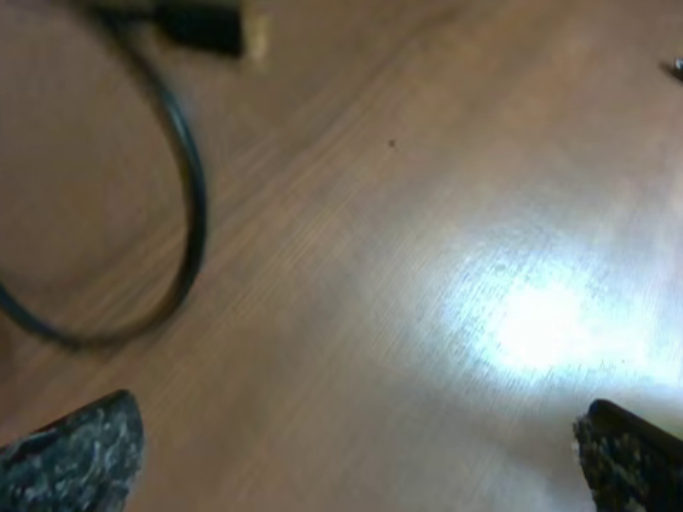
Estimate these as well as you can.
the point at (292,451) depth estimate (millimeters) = 213
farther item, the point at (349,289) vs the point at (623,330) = point at (623,330)
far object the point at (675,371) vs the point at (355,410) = point at (675,371)
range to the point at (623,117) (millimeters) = 346
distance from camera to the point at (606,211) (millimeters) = 312
